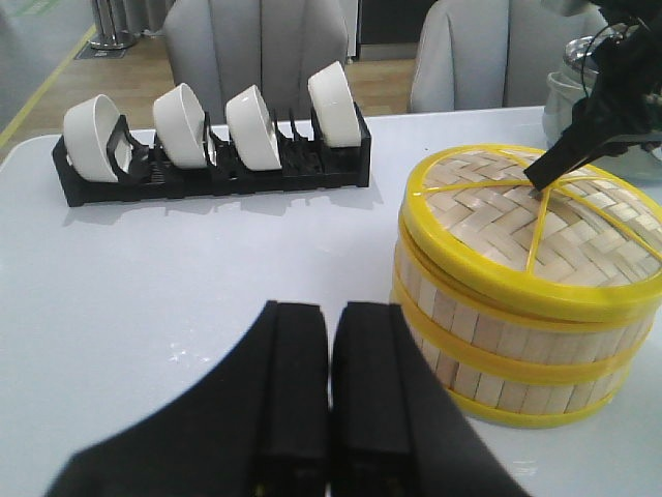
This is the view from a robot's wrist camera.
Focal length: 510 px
For the spot at (221, 95) versus the spot at (110, 140), the deeper object is the spot at (221, 95).
The depth of the spot at (597, 229) is 0.378 meters.
Between the spot at (387, 195) and the spot at (367, 172), the distance is 0.042 meters.
